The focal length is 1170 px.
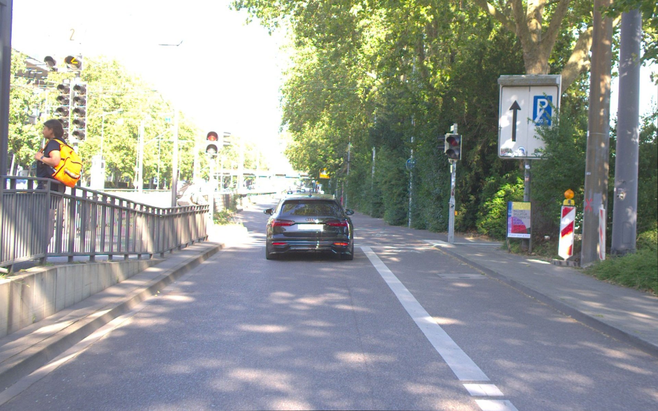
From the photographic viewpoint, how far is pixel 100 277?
48.8 ft

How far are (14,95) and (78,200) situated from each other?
2.56 metres

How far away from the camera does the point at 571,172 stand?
26.3 meters

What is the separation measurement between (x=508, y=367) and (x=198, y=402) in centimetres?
325

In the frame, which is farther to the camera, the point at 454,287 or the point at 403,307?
the point at 454,287

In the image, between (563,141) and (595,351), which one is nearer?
(595,351)

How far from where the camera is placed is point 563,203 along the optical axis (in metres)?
26.8

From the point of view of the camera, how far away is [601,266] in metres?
24.4

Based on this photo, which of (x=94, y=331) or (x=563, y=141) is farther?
(x=563, y=141)

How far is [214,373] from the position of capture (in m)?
10.2

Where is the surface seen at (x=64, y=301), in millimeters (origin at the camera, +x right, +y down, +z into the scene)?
(-2881, 1099, 12896)

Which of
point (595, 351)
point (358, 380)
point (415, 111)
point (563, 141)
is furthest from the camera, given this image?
point (415, 111)

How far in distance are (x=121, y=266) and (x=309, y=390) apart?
27.1 feet

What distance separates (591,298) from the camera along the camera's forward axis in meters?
17.4

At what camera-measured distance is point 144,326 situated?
45.2 ft

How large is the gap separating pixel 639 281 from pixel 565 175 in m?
7.40

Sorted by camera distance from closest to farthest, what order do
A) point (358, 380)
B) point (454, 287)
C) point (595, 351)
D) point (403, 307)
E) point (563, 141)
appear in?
point (358, 380), point (595, 351), point (403, 307), point (454, 287), point (563, 141)

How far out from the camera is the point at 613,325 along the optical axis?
44.0ft

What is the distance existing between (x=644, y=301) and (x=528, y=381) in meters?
7.90

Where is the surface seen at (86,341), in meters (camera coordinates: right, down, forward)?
(-2.40, 1.40, 11.74)

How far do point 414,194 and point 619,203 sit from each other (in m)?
29.4

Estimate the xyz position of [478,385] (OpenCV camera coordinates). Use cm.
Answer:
(125, 151, 968)

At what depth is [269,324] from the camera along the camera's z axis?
14.0 meters
